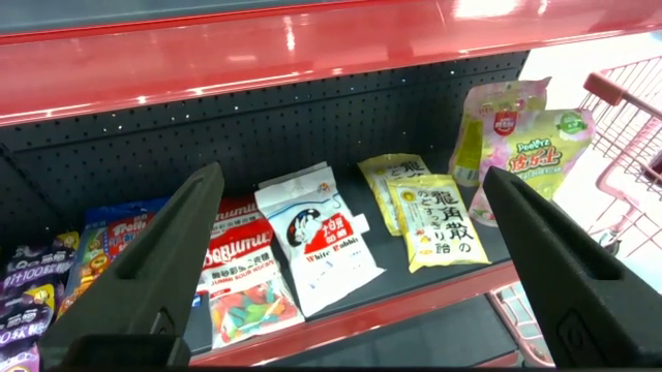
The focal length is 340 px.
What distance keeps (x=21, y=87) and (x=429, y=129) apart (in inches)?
25.39

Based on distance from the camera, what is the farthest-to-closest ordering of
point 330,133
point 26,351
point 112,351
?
point 330,133 → point 26,351 → point 112,351

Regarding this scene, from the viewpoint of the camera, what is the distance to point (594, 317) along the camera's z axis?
0.07 metres

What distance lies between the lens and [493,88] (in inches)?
21.75

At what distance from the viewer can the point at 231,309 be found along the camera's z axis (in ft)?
1.56

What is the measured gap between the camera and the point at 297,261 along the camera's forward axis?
51.4 centimetres

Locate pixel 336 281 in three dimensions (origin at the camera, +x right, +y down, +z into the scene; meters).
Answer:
(0.009, 0.134, 0.508)

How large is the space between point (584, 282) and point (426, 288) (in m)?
0.48

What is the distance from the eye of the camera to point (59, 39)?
0.529ft

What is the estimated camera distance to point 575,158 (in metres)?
0.54

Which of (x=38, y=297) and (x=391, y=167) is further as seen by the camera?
(x=391, y=167)

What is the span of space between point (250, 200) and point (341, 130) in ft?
0.69

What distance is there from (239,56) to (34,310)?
0.53 m

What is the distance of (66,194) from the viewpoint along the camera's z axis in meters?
0.55

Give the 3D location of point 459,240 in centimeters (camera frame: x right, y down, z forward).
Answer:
(21.2, 7.9, 55.6)

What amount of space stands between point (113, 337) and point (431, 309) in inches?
21.26

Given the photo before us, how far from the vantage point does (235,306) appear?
478 millimetres

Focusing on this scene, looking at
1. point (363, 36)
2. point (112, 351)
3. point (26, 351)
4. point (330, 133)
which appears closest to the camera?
point (112, 351)

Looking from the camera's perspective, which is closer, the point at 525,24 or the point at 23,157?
the point at 525,24

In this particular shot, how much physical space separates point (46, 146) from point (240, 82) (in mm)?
479

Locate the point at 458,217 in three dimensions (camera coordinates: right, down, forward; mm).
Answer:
(221, 44, 585)

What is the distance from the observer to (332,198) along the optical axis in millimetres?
577

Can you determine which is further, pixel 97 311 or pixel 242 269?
pixel 242 269
